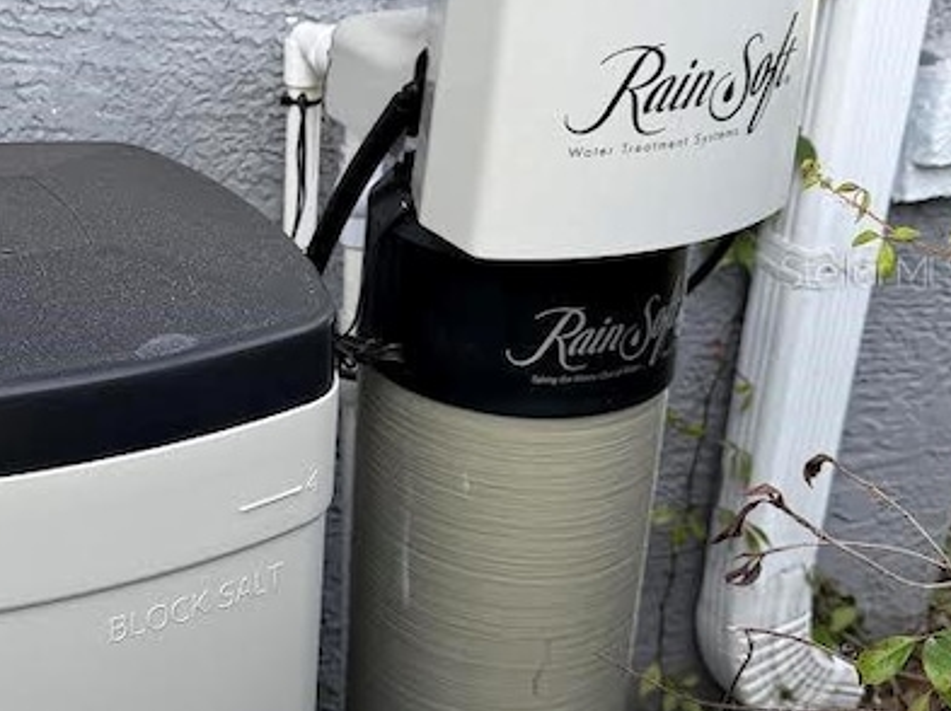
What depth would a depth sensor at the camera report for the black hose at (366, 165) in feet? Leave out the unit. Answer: 5.1
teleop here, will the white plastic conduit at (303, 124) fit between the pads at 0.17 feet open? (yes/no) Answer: Yes
